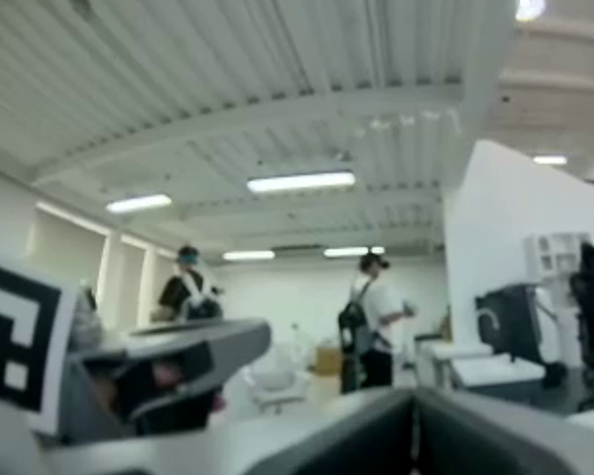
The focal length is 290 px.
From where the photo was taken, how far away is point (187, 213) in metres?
4.96

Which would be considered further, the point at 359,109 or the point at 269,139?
the point at 269,139

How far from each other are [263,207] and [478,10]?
365.8 cm

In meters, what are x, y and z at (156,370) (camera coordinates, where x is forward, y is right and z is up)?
(0.158, -0.080, -0.069)

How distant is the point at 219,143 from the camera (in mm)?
3175

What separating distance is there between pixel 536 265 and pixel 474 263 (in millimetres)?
1068

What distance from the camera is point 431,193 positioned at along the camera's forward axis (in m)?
3.56

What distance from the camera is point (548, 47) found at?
12.279 ft

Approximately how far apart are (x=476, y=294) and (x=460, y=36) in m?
2.69

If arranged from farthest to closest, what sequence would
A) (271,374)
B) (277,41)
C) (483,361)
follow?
(271,374)
(277,41)
(483,361)

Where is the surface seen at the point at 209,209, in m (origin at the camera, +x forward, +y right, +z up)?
(4.833, -1.377, 0.434)

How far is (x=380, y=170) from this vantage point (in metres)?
3.38

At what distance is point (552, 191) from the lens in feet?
10.73

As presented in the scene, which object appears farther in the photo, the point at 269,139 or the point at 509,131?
the point at 509,131

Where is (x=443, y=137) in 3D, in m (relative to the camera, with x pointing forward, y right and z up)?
(2.585, 1.397, 1.043)

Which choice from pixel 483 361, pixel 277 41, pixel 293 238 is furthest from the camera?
pixel 293 238

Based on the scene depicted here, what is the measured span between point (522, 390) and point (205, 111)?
3.17 meters

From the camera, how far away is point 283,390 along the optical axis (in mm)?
2826

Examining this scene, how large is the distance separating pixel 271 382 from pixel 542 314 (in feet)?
9.16

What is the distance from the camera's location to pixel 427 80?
1.96m

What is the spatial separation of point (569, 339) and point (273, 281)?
5.71 metres

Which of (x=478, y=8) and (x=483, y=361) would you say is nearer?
(x=478, y=8)

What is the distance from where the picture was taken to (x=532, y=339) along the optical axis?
1.98 m
